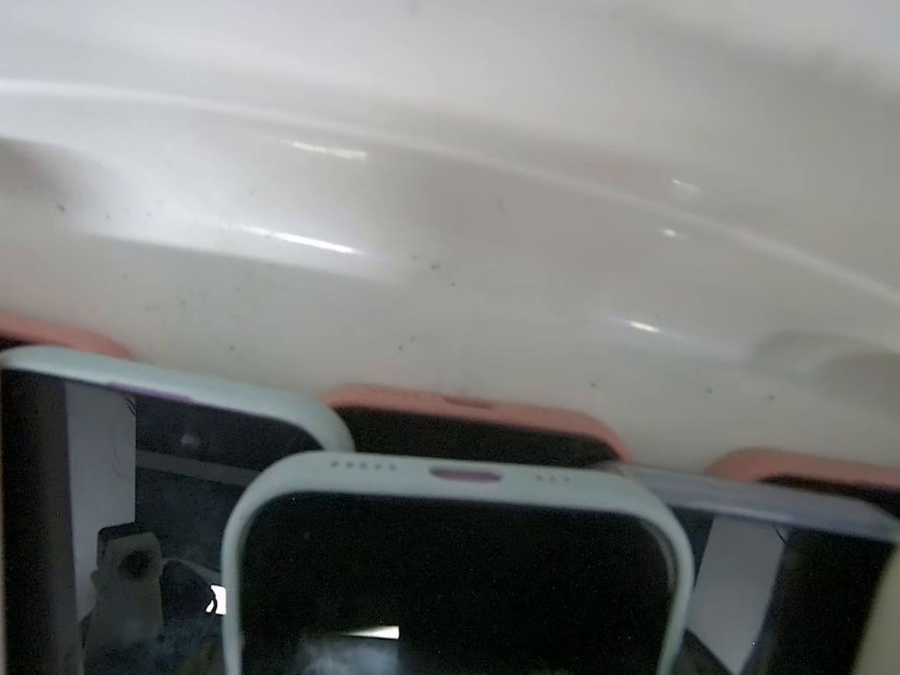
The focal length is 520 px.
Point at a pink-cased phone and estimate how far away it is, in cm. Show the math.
Pixel: (354, 396)
Edges: (332, 390), (623, 441)
Size in the image = √((623 − 332)² + (441 − 390)²) = 295 px
Real size ≈ 6.4 cm
Distance = focal length × real size / size in the image = 520 × 6.4 / 295 = 11.3 cm
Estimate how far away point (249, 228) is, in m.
0.111
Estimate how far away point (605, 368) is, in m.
0.120
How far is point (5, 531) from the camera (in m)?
0.100
